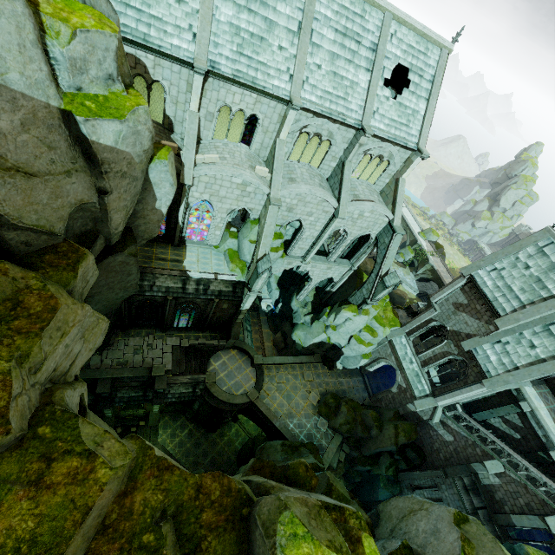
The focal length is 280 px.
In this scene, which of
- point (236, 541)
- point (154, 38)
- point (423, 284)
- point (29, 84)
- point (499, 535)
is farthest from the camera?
point (423, 284)

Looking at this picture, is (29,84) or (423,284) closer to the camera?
(29,84)

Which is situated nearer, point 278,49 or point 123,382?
point 278,49

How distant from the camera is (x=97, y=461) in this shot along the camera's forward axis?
7.64 metres

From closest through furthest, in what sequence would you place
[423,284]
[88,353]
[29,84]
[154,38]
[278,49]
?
[29,84]
[88,353]
[154,38]
[278,49]
[423,284]

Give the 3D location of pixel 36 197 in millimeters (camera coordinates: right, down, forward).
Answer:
(-7683, -2561, 8859)

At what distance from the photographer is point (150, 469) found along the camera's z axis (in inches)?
332

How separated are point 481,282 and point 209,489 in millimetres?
23531

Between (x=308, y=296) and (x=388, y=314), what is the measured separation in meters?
9.30

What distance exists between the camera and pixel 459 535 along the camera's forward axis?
1246 centimetres

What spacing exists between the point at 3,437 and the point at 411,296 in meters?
58.6

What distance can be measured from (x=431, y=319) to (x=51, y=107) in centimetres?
2917

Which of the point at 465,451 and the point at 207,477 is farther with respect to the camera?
the point at 465,451

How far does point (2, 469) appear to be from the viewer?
6844 mm

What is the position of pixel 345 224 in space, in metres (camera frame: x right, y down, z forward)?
(5.91, -4.63, 24.08)

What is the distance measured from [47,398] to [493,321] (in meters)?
26.9

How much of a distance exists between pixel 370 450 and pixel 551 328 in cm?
1773

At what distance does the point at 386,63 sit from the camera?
2006 centimetres

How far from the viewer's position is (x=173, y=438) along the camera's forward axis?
2867cm

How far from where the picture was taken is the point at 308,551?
7082 mm

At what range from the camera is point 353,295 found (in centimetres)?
2828

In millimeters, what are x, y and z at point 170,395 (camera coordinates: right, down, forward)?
(-9311, 10291, 24125)

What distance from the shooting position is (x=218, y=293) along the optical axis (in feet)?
74.3
